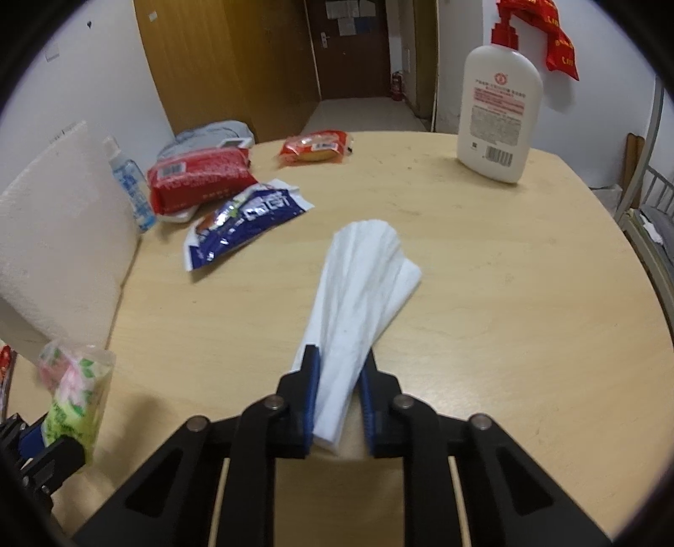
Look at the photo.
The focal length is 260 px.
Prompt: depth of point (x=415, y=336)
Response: 13.7 centimeters.

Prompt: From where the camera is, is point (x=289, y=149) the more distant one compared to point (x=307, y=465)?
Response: Yes.

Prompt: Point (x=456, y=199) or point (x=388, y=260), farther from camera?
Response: Point (x=456, y=199).

